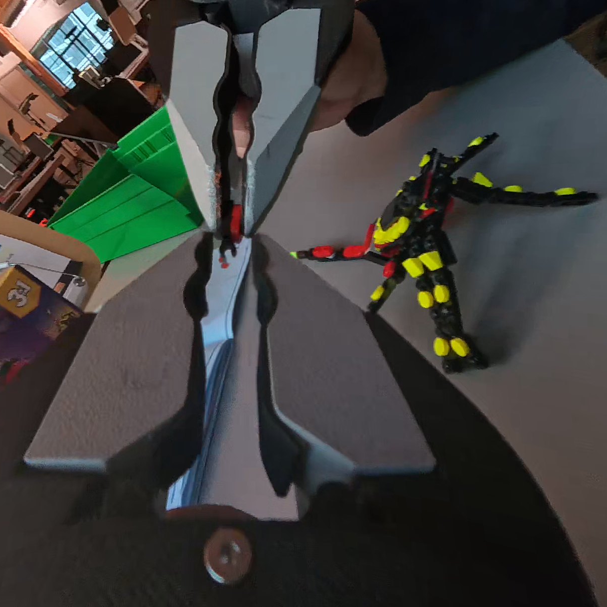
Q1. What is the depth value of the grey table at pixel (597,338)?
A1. ~18.5 centimetres

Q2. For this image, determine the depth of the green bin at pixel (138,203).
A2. ~45.0 centimetres

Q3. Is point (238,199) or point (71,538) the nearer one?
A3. Point (71,538)

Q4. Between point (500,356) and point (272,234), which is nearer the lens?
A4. Point (500,356)

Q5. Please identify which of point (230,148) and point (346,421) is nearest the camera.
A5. Point (346,421)

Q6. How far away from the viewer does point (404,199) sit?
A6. ~20.2 centimetres

